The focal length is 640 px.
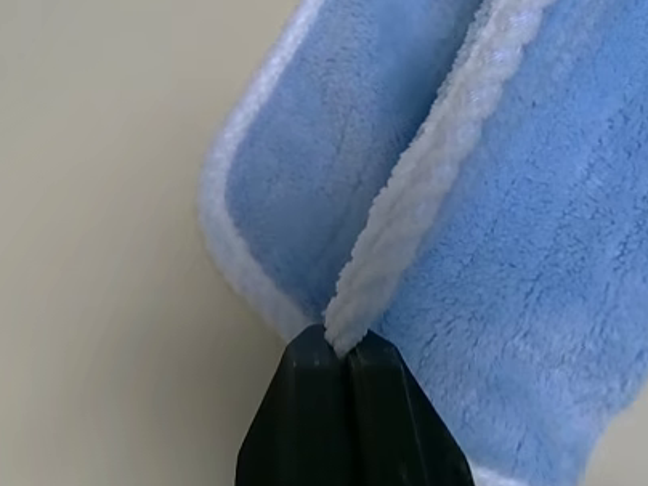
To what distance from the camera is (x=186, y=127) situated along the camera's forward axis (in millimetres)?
187

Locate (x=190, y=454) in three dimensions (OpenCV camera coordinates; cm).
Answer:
(-3.7, 5.9, 17.1)

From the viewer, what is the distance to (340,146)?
14.6 cm

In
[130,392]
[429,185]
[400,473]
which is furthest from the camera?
[130,392]

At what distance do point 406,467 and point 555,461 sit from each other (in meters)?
0.078

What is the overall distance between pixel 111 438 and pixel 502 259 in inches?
4.66

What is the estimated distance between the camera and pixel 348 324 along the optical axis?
107mm

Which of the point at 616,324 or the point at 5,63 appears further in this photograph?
the point at 5,63

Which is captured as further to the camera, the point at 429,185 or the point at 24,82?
the point at 24,82

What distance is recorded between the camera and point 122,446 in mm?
174

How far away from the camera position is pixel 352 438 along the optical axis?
0.272ft

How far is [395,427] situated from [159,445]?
0.110 m

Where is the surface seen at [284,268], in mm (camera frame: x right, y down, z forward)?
(-9, 6, 143)

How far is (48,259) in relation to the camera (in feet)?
0.619

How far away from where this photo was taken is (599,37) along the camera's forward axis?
0.144 meters

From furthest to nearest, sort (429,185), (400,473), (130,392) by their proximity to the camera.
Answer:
(130,392) > (429,185) > (400,473)

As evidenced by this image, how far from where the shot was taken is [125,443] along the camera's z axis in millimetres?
174

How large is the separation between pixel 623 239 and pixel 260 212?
79mm

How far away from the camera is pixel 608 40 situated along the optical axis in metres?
0.144

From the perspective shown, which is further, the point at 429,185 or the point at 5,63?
the point at 5,63

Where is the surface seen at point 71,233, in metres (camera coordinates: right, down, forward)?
(-0.077, -0.003, 0.188)

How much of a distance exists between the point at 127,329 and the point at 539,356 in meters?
0.112

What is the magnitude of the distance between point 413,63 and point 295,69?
0.027 meters
